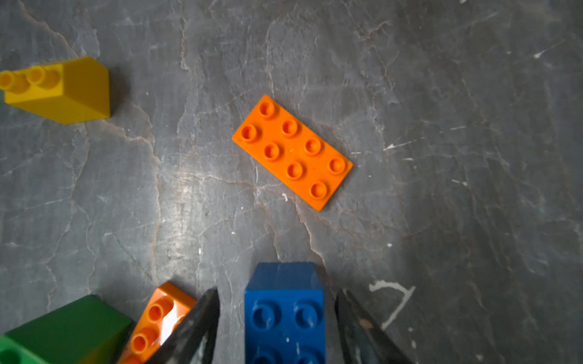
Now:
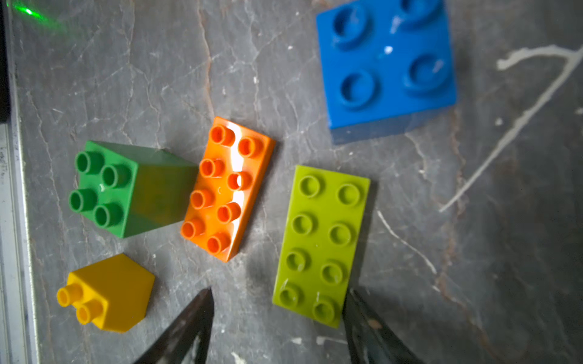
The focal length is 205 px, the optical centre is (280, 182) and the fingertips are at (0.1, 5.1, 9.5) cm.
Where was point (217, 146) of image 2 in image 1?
[152, 323]
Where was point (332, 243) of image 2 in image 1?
out of view
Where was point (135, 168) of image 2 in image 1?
out of view
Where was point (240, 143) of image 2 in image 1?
[175, 324]
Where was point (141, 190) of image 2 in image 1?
out of view
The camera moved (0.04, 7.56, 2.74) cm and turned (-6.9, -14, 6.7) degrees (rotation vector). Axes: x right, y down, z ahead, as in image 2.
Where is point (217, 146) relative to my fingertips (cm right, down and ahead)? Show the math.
Same point in image 1: (152, 323)
Lens distortion: small, but non-square pixels can throw off triangulation
Depth ≈ 10.4 cm
Right of the camera = (x - centre x) · depth / focal length = (217 - 280) · 10.4 / 205 = -3.2 cm
Down from the camera = (y - centre y) · depth / focal length = (146 - 182) · 10.4 / 205 = -1.8 cm
Offset = (right, down, depth) - fingertips = (-3.2, -1.8, 10.4) - (0.1, 5.1, 9.5) = (-3.3, -6.9, 0.9) cm
Between the fingers? no
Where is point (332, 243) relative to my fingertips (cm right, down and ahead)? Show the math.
Same point in image 1: out of view, so can't triangulate
Depth ≈ 8.4 cm
Right of the camera ≈ 2.1 cm
Down from the camera ≈ 2.3 cm
Offset = (right, down, depth) - fingertips = (2.1, 2.3, 8.4) - (0.1, 5.1, 9.5) = (2.0, -2.8, -1.1) cm
Between the fingers? no
